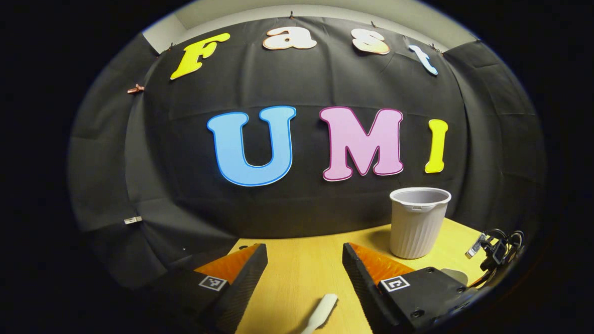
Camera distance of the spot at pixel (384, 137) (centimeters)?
56.0 centimeters
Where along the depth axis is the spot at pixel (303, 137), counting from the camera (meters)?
0.561 meters
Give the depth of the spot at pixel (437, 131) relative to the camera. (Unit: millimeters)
556 millimeters
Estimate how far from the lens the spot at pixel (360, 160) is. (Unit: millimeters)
572 millimeters
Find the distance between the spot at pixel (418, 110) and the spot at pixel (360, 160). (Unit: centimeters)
42.5 centimeters
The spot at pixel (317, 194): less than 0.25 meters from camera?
no
